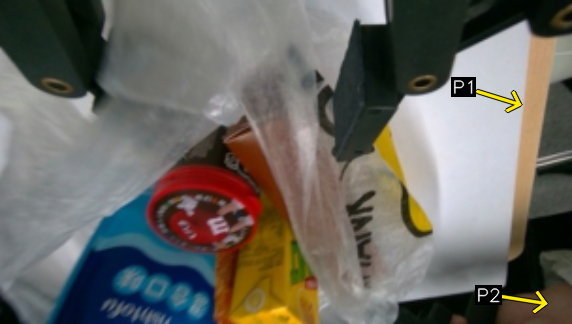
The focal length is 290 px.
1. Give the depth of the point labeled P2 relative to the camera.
25.9 cm
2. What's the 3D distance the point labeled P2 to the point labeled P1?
18.7 cm
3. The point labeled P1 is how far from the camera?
20.3 cm
